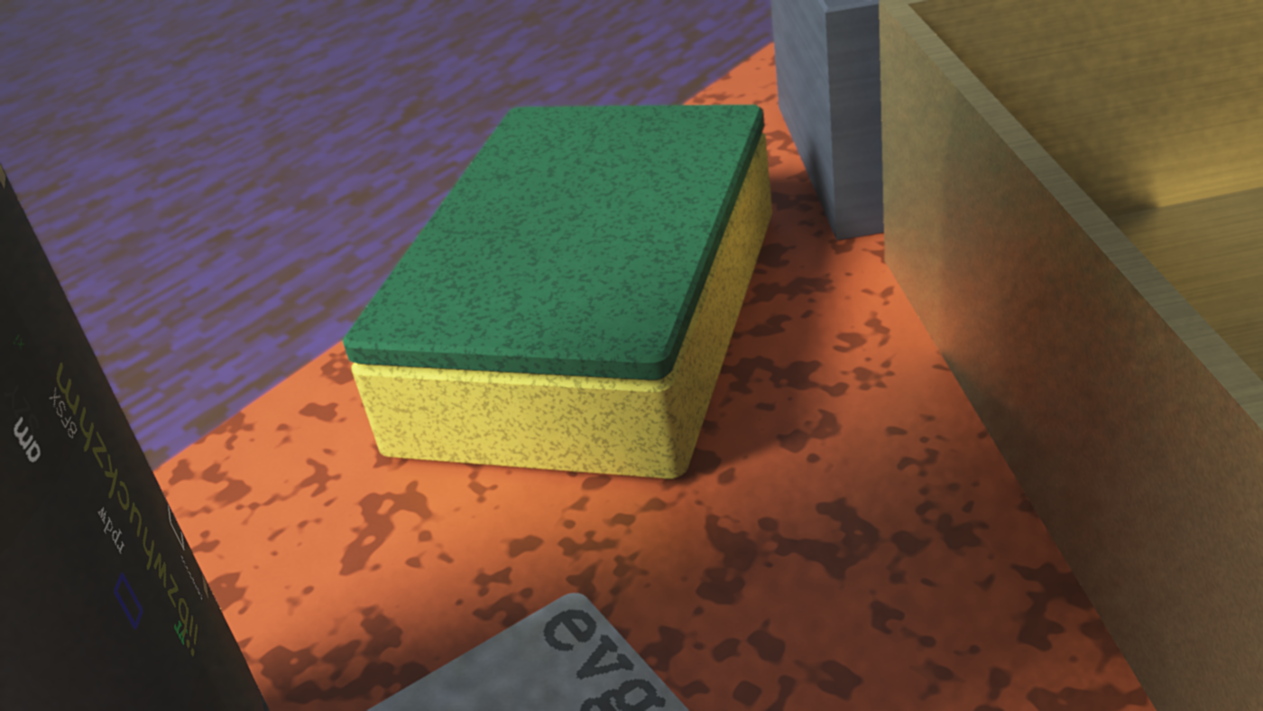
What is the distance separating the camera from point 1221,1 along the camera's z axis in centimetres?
27.4

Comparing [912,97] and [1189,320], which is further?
[912,97]

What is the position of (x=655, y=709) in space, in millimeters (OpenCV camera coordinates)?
(4, 59, 208)

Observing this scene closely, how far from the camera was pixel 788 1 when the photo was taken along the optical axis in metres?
0.328

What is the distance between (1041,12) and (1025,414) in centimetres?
9.6

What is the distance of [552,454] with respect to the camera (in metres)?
0.256

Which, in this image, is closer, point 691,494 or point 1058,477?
point 1058,477

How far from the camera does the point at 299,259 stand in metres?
1.755

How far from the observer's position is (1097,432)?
0.646ft

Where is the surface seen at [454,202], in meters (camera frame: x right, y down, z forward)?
(-0.042, -0.036, 0.294)

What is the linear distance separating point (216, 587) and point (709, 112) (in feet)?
0.532

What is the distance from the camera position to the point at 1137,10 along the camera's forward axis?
0.895 ft

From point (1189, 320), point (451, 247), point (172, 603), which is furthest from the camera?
point (451, 247)

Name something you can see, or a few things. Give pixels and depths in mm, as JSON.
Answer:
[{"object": "sponge", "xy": [571, 292], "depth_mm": 256}]

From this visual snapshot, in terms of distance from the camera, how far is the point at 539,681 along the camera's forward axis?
21.6 cm

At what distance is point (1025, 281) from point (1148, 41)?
0.097 meters

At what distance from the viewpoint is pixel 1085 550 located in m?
0.212

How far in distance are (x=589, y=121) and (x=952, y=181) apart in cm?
10.9
